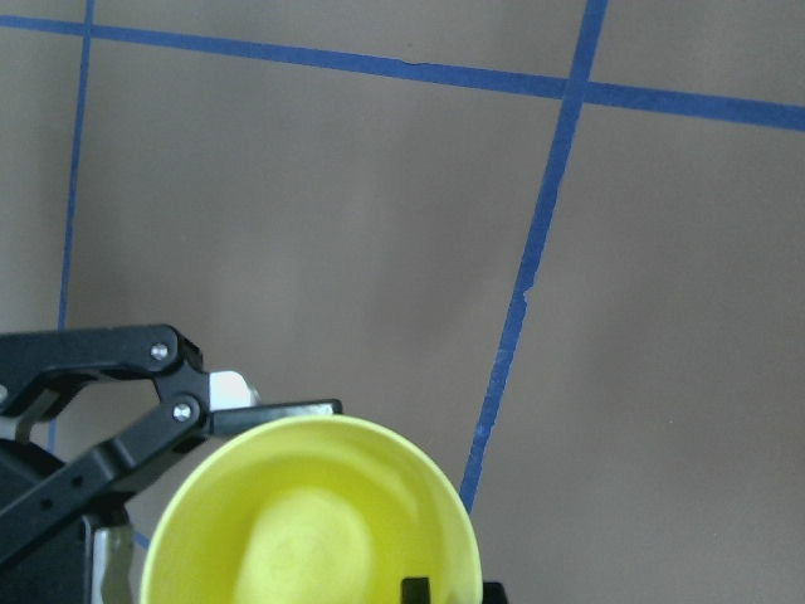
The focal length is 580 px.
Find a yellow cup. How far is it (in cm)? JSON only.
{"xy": [311, 510], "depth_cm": 17.9}
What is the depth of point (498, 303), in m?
0.313
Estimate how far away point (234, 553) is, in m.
0.174
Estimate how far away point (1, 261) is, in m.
0.557
